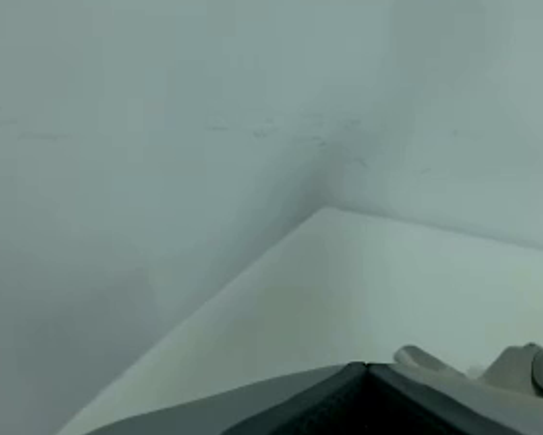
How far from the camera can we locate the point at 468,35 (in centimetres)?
38.9

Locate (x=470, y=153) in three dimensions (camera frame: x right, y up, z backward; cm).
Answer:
(35.8, 12.3, -44.3)

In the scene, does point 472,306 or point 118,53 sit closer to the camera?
point 472,306

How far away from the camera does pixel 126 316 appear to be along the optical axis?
38.10 inches

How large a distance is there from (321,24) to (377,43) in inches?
4.73

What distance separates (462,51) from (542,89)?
0.166 meters

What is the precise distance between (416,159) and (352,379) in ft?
1.644

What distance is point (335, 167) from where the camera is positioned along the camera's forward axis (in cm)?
57.6

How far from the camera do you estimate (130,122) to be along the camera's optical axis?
31.21 inches

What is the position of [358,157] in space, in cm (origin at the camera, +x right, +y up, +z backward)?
(16.6, 12.0, -54.9)

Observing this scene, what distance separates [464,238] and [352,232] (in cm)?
22.3

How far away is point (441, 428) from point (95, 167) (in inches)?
32.74

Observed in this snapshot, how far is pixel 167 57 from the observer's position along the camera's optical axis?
69.9 cm

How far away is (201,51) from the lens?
2.132ft

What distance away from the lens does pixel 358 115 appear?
0.526 meters

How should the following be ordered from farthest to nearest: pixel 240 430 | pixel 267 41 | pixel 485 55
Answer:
pixel 267 41
pixel 485 55
pixel 240 430

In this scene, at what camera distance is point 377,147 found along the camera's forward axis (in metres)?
0.526

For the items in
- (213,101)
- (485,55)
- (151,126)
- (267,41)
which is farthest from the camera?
(151,126)

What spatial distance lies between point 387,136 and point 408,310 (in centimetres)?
34.3

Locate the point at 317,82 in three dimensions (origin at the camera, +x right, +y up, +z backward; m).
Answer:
(0.081, 0.269, -0.546)

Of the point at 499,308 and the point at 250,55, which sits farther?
the point at 250,55

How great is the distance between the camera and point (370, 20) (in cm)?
46.6
